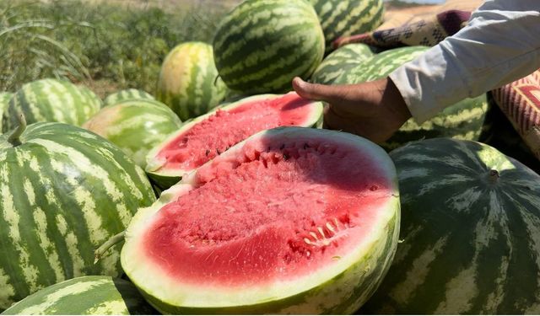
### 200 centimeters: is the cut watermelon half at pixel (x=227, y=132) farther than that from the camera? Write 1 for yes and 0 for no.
0

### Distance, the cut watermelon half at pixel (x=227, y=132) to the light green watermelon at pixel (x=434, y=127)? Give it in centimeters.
34.4 centimeters

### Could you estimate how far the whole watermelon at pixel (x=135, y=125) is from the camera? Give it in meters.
1.371 meters

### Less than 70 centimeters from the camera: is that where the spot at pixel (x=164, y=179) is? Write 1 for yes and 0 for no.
0

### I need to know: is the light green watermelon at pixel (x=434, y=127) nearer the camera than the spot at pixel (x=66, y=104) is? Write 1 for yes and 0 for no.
1

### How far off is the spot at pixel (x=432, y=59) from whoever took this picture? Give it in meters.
1.093 meters

